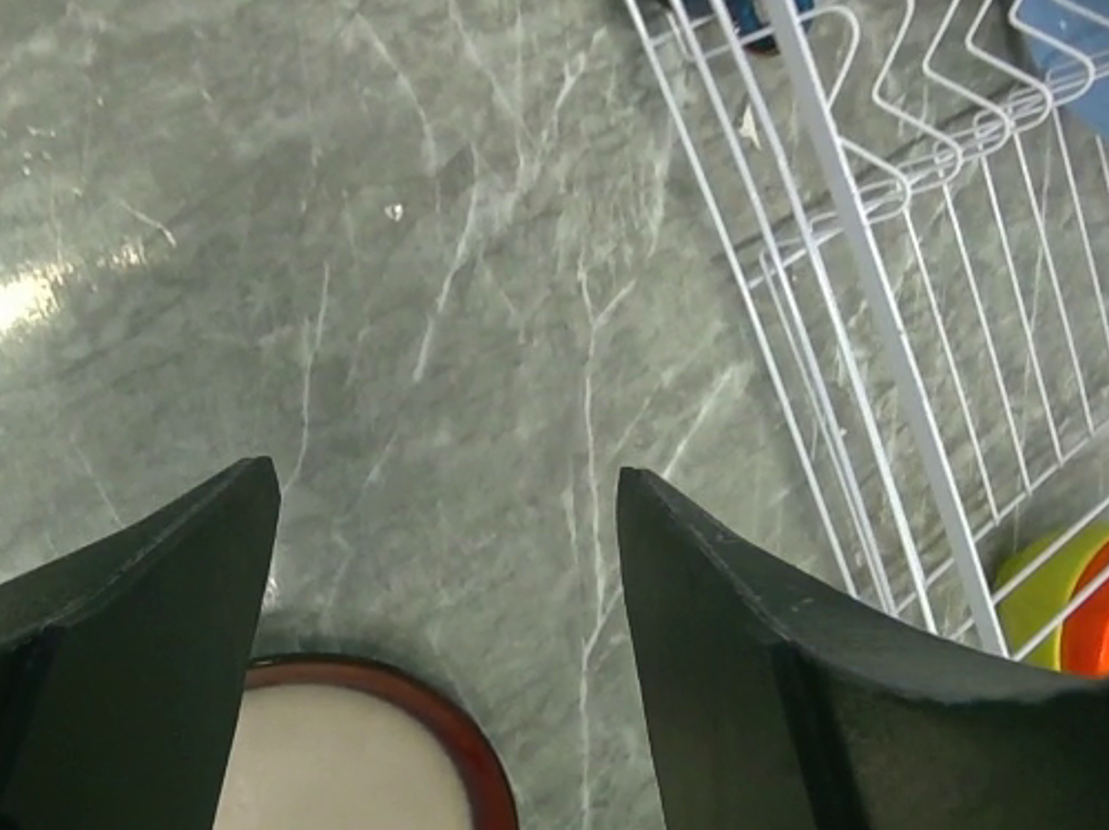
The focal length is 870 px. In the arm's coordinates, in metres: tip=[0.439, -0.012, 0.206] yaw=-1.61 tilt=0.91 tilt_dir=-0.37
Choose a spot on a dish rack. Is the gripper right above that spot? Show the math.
Dish rack: pixel (937, 244)
Spot straight below the gripper: (271, 409)
Offset right in the image ≈ 0.345 m
Offset up in the image ≈ 0.083 m
Image right, in the arm's axes = (cos(yaw), sin(yaw)) = (cos(-1.61), sin(-1.61)) = (-0.039, -0.999)
Image up, in the arm's axes = (-sin(yaw), cos(yaw)) = (0.999, -0.039)
Move = offset right × image right + offset up × image up = 0.345 × (-0.039, -0.999) + 0.083 × (0.999, -0.039) = (0.069, -0.348) m
Goal = tip + move = (0.439, -0.012) + (0.069, -0.348) = (0.508, -0.360) m
Distance to move = √(0.069² + (-0.348)²) = 0.355 m
Lined up (within 0.02 m)? 0.355 ≥ 0.02, so no
